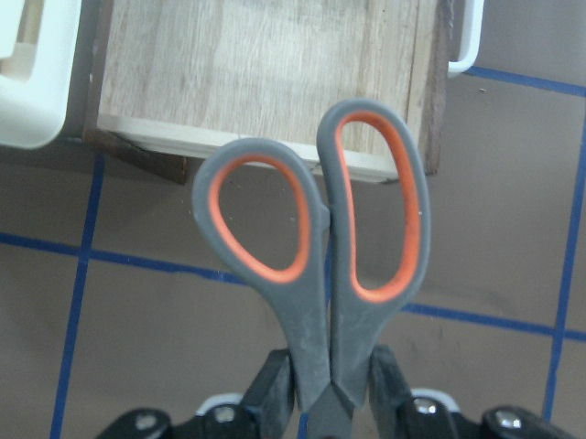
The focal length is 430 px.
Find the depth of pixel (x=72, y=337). roughly 41.6 cm
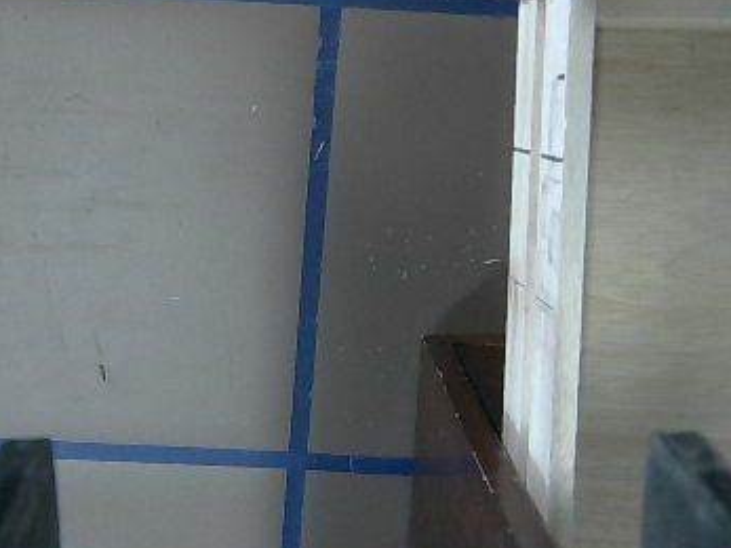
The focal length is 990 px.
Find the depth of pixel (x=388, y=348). roughly 50.3 cm
